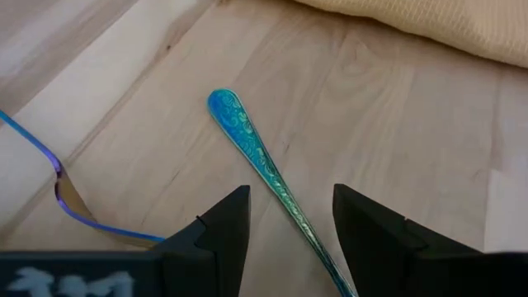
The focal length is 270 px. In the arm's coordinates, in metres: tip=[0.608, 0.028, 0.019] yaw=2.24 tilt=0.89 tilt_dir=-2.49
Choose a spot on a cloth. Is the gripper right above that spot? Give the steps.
Cloth: at (481, 25)
Spot straight below the gripper: (288, 205)
Error right in the image ~ 0.116 m
Error up in the image ~ 0.103 m
Image right, in the arm's axes = (cos(yaw), sin(yaw)) = (cos(2.24), sin(2.24)) = (-0.620, 0.784)
Image up, in the arm's axes = (-sin(yaw), cos(yaw)) = (-0.784, -0.620)
Move = error right * image right + error up * image up = 0.116 * (-0.620, 0.784) + 0.103 * (-0.784, -0.620) = (-0.153, 0.027) m
Goal = tip + move = (0.608, 0.028) + (-0.153, 0.027) = (0.455, 0.055) m
Length of the move = sqrt((-0.153)**2 + 0.027**2) = 0.155 m
Lined up (within 0.02 m)? 0.155 >= 0.02, so no
